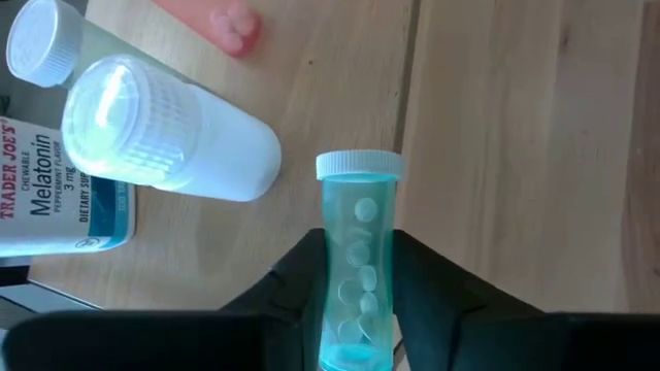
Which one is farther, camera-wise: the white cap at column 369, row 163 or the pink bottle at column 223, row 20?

The pink bottle.

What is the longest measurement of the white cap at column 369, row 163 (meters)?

0.024 m.

